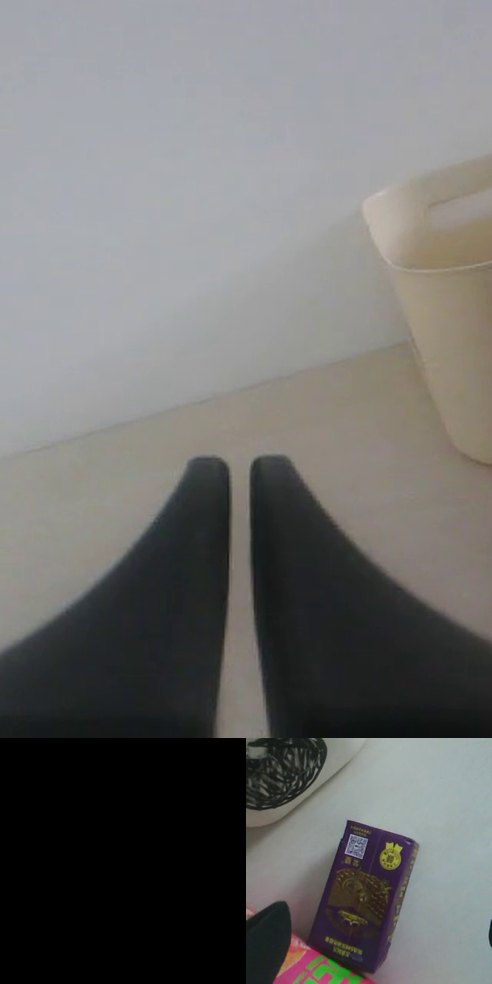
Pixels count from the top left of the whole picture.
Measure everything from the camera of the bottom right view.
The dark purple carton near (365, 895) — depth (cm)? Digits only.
15.9

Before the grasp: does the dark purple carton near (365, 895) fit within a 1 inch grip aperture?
no

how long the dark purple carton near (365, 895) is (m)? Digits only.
0.085

